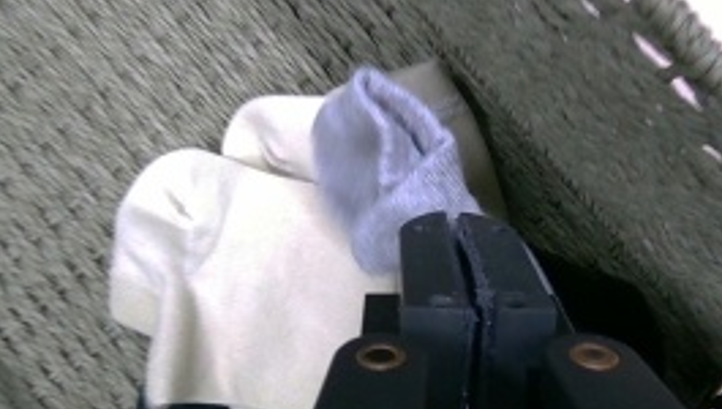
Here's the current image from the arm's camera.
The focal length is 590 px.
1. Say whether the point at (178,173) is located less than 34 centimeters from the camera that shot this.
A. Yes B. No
A
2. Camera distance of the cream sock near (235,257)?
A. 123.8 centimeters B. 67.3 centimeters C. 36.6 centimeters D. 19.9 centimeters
D
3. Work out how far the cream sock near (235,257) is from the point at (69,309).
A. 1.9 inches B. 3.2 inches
B
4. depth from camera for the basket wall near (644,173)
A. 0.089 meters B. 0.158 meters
B
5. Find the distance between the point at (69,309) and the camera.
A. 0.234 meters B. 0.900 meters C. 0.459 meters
A
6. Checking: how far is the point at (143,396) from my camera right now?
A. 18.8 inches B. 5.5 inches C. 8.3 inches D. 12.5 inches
C
